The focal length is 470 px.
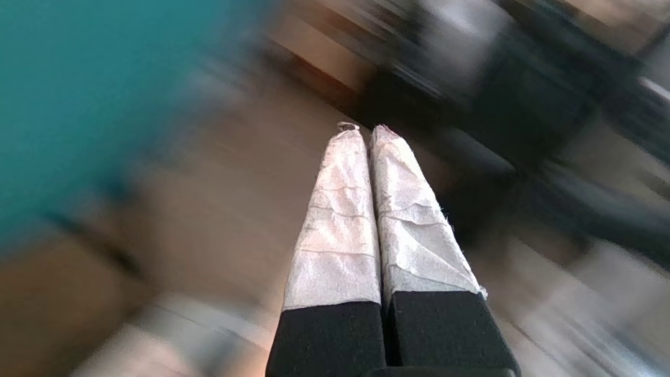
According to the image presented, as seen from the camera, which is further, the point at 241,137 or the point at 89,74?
the point at 241,137

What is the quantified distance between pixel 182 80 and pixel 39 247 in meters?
0.788

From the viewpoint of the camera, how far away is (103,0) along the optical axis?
274 millimetres

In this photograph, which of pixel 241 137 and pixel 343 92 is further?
pixel 343 92

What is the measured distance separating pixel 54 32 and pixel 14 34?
24 millimetres

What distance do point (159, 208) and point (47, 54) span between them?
1.001 metres

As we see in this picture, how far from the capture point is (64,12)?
257mm

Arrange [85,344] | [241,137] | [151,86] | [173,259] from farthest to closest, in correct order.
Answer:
[241,137] → [173,259] → [85,344] → [151,86]

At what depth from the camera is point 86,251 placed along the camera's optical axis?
1050 mm

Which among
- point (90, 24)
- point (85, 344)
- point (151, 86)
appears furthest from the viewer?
point (85, 344)

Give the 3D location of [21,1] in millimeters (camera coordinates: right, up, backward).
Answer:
(-161, 96, -231)

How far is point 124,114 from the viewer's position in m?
0.396

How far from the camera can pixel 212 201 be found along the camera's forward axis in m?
1.311

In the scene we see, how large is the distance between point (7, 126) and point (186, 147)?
116.7 cm

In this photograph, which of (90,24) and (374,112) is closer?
(90,24)

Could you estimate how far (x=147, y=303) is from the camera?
1023mm

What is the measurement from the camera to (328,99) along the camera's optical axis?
1.978 m

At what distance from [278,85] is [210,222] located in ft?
2.763

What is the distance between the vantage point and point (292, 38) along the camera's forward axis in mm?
1890

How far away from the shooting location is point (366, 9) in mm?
1984

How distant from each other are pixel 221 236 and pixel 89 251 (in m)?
0.318

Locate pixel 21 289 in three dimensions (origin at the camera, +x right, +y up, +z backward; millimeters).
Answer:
(-632, -204, -931)

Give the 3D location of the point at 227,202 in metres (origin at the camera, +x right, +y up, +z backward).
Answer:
(-0.305, -0.040, -1.334)
